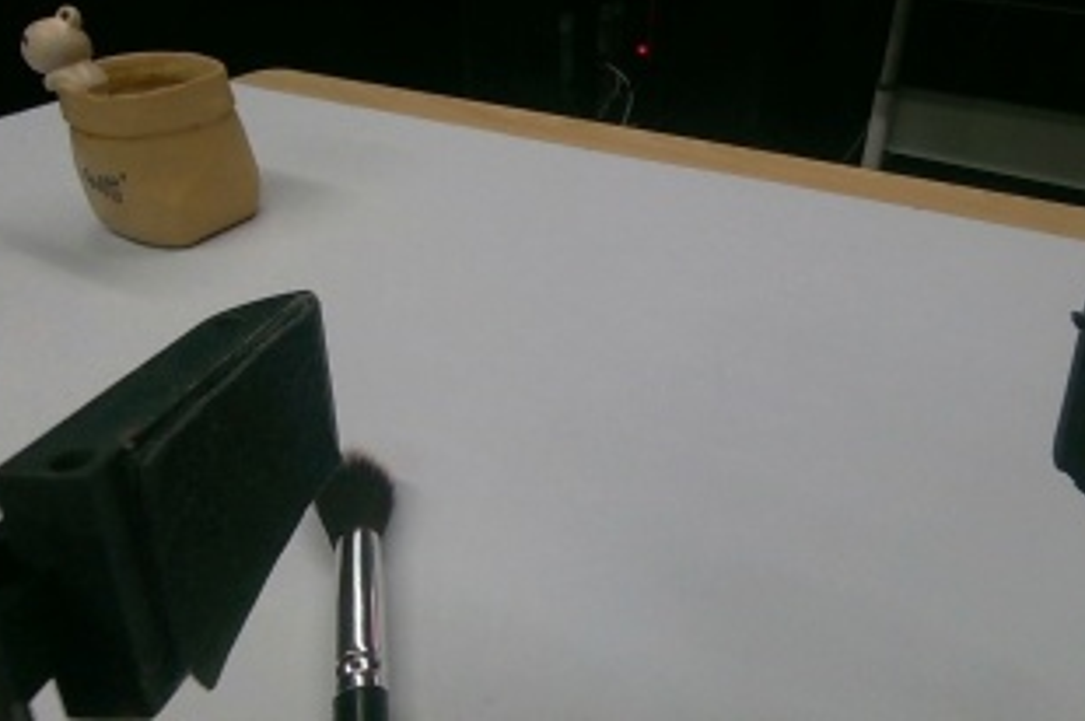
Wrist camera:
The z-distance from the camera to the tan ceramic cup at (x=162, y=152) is 34.8 cm.
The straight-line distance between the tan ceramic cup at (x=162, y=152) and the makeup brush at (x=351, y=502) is 23.0 cm.
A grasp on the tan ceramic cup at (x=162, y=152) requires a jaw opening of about 7.6 cm.
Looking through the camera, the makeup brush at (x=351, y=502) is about 21.3 cm away.
